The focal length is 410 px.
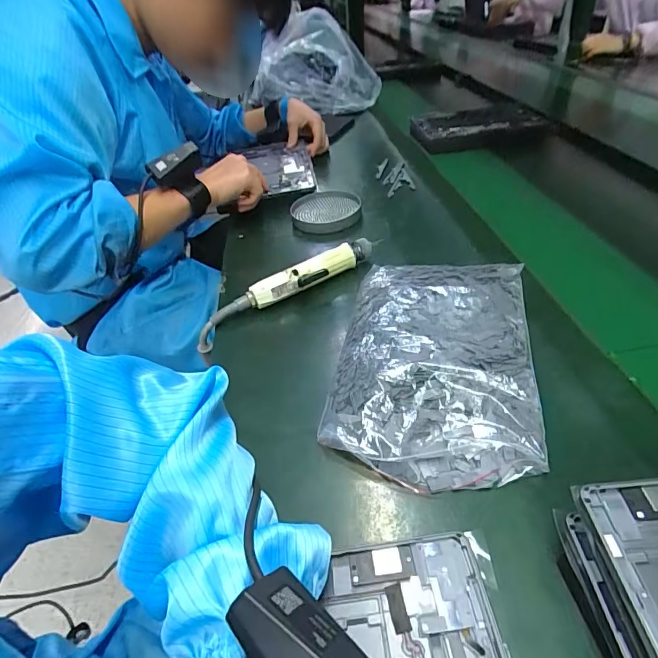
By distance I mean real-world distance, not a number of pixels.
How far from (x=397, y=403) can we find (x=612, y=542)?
172 millimetres

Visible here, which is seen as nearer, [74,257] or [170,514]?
[170,514]

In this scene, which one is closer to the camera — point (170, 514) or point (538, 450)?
point (170, 514)

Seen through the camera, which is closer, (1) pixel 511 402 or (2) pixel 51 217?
(1) pixel 511 402

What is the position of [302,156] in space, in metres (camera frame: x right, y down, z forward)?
(-0.055, -0.351, 0.838)

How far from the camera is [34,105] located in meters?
0.45

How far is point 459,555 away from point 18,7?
2.274 feet

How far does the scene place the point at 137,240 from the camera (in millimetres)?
518

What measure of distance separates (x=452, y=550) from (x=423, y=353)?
0.577 ft

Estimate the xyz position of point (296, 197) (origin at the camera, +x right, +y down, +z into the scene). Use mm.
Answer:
(-57, -231, 723)

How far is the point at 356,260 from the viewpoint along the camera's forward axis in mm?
558

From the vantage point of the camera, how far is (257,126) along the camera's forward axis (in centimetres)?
93.0

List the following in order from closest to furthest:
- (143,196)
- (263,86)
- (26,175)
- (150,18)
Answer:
(26,175)
(143,196)
(150,18)
(263,86)

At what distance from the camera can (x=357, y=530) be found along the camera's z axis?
30.6cm

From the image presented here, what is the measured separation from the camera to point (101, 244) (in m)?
0.46

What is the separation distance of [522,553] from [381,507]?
0.329 ft

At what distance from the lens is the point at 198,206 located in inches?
23.30

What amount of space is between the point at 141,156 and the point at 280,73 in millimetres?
596

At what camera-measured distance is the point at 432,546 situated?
10.41 inches

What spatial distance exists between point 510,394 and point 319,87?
107.0 centimetres

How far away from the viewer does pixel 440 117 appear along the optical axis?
1.00 meters

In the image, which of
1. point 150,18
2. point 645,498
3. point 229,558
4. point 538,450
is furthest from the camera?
point 150,18

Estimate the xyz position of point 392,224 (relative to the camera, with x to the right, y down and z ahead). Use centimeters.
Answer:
(9.8, -16.0, 63.1)
